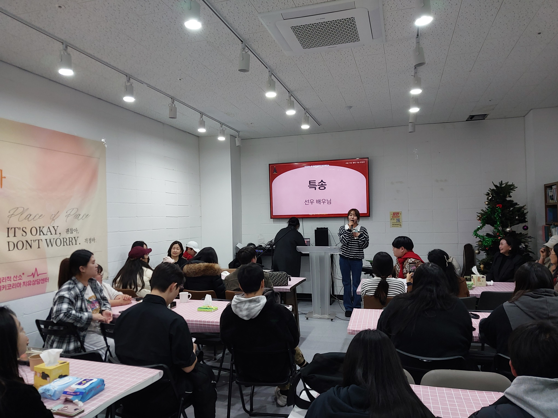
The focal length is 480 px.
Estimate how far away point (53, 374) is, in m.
2.414
